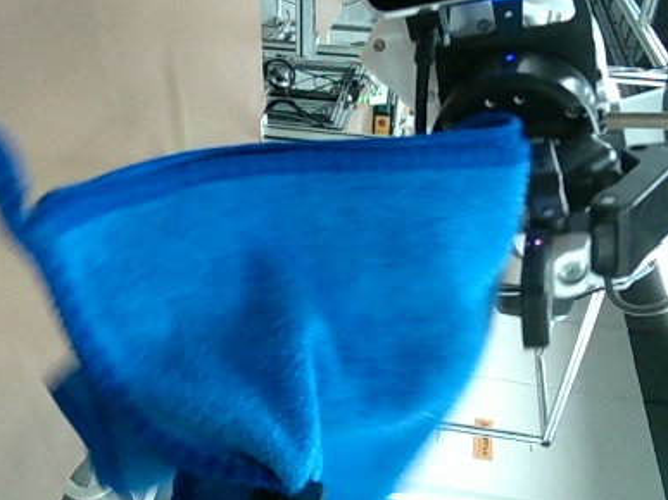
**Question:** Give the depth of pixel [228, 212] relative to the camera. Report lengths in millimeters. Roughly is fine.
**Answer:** 157 mm

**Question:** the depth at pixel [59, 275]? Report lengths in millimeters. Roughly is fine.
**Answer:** 149 mm

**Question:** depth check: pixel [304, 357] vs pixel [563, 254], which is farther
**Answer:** pixel [563, 254]

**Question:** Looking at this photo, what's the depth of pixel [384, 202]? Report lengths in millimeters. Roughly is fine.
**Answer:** 161 mm

